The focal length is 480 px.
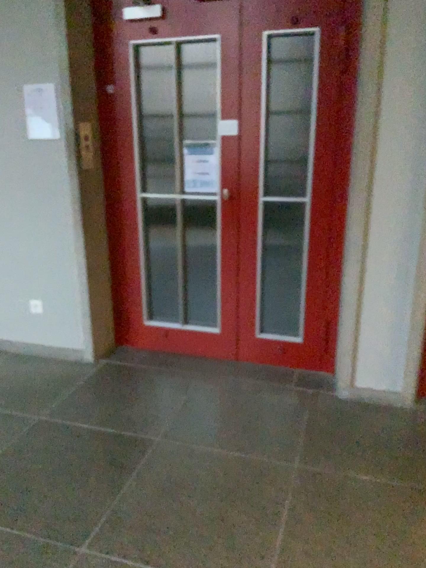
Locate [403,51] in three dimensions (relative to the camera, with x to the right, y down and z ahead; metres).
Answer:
(0.87, -1.03, 2.19)

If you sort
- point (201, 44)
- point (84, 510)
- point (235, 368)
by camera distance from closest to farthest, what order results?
1. point (84, 510)
2. point (201, 44)
3. point (235, 368)

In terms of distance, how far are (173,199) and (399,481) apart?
1959mm

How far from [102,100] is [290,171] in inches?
48.5

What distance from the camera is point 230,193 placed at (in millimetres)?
2852

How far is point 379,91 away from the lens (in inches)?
88.7

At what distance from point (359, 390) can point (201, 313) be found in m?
1.21

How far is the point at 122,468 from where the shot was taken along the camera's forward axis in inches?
83.8

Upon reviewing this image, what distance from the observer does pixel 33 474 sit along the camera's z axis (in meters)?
2.10

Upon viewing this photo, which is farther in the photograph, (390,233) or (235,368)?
(235,368)

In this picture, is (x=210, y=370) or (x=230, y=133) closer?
(x=230, y=133)

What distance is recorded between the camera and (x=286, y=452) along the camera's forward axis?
224 cm

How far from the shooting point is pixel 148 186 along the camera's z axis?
3.05 meters

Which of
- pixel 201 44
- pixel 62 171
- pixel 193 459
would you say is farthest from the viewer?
pixel 62 171

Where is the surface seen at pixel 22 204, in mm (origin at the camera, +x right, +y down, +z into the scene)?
(-1203, -467, 3035)

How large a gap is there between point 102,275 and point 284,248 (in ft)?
3.96

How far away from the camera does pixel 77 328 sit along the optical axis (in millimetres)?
3143

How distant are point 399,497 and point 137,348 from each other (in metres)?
1.90

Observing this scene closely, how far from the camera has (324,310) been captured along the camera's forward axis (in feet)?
9.43

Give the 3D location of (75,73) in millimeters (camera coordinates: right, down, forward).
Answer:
(-769, -1152, 2697)

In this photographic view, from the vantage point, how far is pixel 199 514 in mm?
1867

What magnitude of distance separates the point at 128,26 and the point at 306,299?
6.23 feet

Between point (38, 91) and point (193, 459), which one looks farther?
point (38, 91)
